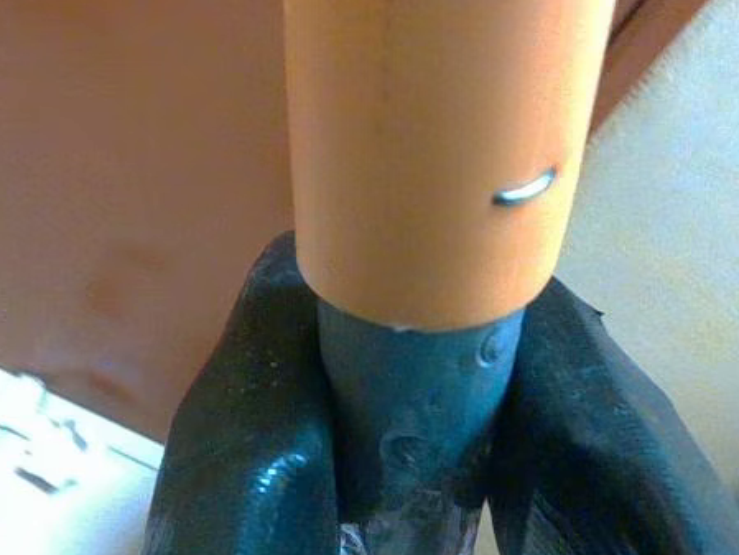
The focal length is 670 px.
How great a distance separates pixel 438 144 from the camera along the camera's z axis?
0.183ft

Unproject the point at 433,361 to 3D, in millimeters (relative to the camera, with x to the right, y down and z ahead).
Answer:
(6, 8, 61)

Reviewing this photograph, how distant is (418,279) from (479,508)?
0.126 feet

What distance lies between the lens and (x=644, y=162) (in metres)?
0.584

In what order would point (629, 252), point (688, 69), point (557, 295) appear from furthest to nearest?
point (629, 252) → point (688, 69) → point (557, 295)

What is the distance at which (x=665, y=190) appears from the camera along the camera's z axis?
1.962 feet

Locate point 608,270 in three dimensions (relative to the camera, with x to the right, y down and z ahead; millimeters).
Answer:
(231, -7, 660)

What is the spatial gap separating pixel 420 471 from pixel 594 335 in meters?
0.023

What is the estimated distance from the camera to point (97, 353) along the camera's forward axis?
2.738ft

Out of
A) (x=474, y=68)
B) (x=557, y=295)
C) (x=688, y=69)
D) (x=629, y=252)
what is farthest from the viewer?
(x=629, y=252)

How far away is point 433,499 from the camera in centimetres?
7.6

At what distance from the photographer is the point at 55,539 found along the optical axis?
79.5cm

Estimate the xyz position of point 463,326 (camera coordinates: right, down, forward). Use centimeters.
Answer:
(0.8, 0.4, 5.9)

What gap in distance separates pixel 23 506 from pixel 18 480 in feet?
0.108

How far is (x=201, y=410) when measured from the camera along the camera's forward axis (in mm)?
63

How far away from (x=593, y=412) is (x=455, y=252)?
0.068ft

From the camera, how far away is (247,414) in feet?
0.202

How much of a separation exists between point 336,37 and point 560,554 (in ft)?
0.166

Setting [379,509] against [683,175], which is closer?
[379,509]

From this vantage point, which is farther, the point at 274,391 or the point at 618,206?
the point at 618,206

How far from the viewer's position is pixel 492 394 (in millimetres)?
68

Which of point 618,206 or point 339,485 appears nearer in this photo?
point 339,485
